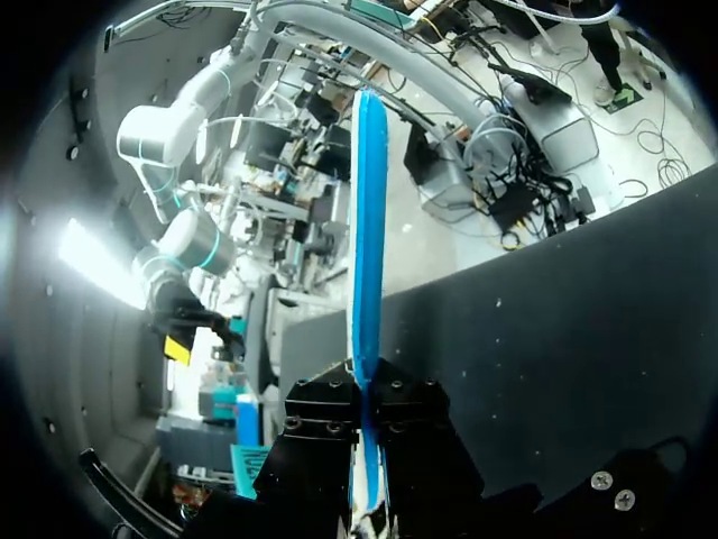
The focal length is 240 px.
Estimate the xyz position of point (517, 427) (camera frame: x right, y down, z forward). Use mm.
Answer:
(109, 108, 118)

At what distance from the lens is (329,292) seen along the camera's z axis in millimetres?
2361

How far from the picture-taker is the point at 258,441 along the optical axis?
1085mm

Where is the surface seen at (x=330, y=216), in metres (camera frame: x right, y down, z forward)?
(-0.296, -0.498, 1.922)

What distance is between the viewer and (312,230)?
7.796ft

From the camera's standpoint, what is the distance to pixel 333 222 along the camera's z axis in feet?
6.305

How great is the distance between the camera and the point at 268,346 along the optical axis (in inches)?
47.39

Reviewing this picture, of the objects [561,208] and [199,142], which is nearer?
[561,208]

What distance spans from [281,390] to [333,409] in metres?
0.679

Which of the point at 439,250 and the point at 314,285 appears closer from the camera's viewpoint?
the point at 439,250

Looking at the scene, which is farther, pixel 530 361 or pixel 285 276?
pixel 285 276

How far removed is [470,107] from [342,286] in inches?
69.00

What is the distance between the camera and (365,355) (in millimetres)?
84

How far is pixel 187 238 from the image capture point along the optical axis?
1.202ft

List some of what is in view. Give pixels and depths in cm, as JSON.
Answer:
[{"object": "insole", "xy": [368, 224], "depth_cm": 7.2}]

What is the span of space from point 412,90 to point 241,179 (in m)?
1.875

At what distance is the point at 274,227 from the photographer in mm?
4092

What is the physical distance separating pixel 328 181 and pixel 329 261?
0.785 metres
